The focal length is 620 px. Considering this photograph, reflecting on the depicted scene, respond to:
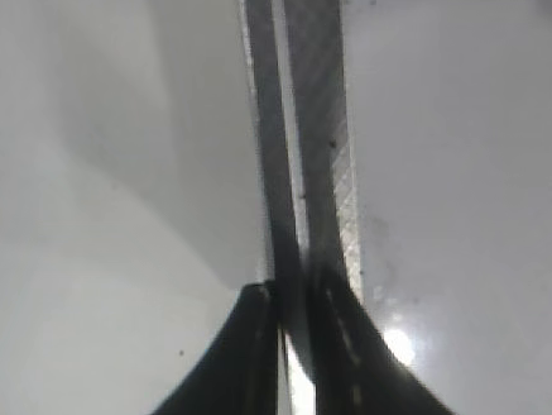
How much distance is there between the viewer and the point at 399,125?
147 mm

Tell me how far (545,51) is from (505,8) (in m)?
0.015

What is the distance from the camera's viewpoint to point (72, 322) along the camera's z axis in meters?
0.167

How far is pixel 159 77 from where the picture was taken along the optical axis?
0.456 feet

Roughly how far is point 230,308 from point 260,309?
64mm

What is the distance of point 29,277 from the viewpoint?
163 millimetres

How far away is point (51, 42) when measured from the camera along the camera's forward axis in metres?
0.138

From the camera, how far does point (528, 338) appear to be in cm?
17.8

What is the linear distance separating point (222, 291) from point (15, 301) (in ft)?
0.175

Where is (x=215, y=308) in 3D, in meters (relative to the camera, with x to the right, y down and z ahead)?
(-0.016, 0.027, 0.168)

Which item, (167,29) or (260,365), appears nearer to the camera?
(260,365)

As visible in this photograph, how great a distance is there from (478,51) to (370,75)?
2.5 centimetres

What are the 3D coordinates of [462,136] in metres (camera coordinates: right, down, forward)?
(0.045, -0.017, 0.149)

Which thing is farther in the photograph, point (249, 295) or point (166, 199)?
point (166, 199)

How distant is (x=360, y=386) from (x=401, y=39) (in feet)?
0.273

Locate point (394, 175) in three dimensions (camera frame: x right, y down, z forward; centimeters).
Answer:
(2.9, -0.8, 15.1)

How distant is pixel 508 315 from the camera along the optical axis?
174 mm

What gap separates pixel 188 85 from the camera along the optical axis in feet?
0.454

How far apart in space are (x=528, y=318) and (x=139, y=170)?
11.3 cm

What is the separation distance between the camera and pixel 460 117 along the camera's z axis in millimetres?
147

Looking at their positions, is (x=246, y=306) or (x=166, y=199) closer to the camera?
(x=246, y=306)
